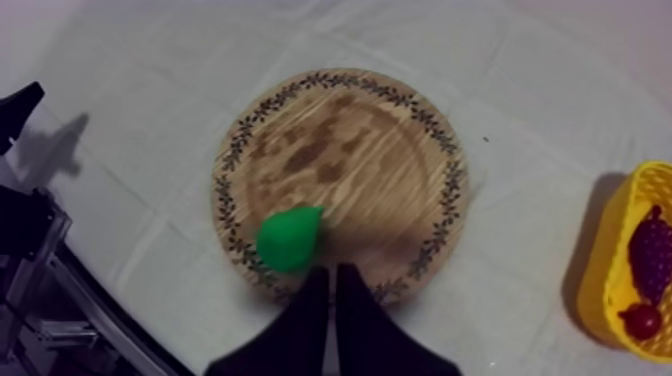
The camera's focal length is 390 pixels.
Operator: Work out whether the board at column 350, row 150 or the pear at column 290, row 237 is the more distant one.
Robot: board
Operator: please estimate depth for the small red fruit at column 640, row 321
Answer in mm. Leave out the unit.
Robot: 362
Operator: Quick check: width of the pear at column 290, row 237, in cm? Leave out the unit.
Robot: 6
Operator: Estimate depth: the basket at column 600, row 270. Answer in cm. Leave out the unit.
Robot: 34
